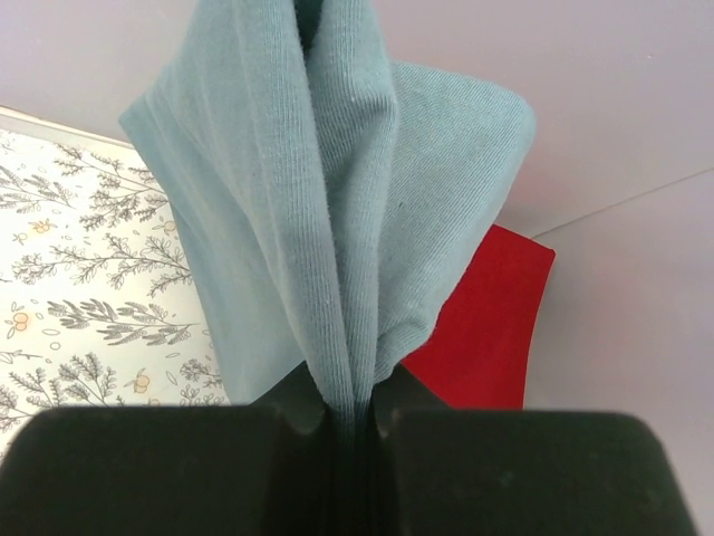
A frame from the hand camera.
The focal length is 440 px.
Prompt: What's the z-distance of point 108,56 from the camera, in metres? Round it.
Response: Around 0.29 metres

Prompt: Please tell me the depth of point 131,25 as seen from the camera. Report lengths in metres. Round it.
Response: Around 0.26 metres

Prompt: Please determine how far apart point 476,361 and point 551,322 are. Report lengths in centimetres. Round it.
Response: Around 12 centimetres

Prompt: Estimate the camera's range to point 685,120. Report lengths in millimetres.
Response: Around 284 millimetres

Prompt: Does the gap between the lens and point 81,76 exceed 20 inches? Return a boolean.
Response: False

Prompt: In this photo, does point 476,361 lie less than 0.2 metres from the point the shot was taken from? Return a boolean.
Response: False

